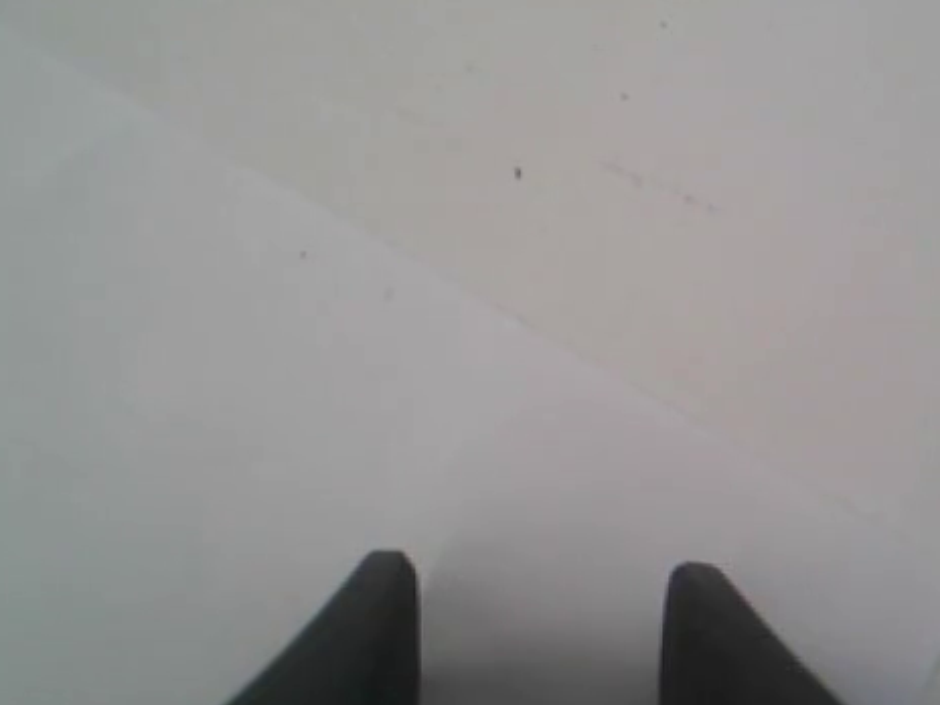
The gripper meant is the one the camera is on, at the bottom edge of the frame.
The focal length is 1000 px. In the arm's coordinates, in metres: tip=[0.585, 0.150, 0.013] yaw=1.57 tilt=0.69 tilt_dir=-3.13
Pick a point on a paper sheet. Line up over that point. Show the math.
Paper sheet: at (191, 396)
Going straight down, the gripper lands at: (551, 692)
Error right in the picture ≈ -0.052 m
Error up in the picture ≈ 0.041 m
Picture right, in the arm's axes = (cos(yaw), sin(yaw)) = (cos(1.57), sin(1.57)) = (0.001, 1.000)
Picture up, in the arm's axes = (-sin(yaw), cos(yaw)) = (-1.000, 0.001)
Move = error right · picture right + error up · picture up = -0.052 · (0.001, 1.000) + 0.041 · (-1.000, 0.001) = (-0.041, -0.052) m
Target = tip + move = (0.585, 0.150) + (-0.041, -0.052) = (0.544, 0.098) m
Length of the move = √((-0.041)² + (-0.052)²) = 0.066 m
Lined up before the move (within 0.02 m)? 0.066 ≥ 0.02, so no
